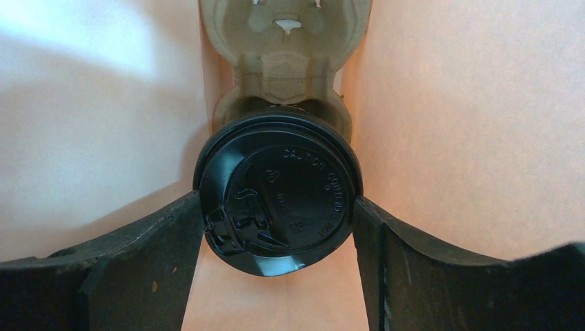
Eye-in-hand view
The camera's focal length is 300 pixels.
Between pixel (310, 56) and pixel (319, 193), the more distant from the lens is pixel (310, 56).
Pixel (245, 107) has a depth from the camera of 17.1 centimetres.
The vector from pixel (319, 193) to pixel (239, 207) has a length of 3.8 centimetres.
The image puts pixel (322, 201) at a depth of 13.8 centimetres.
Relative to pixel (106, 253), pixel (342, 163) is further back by 5.8 centimetres.
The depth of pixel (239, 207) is 14.1 centimetres.
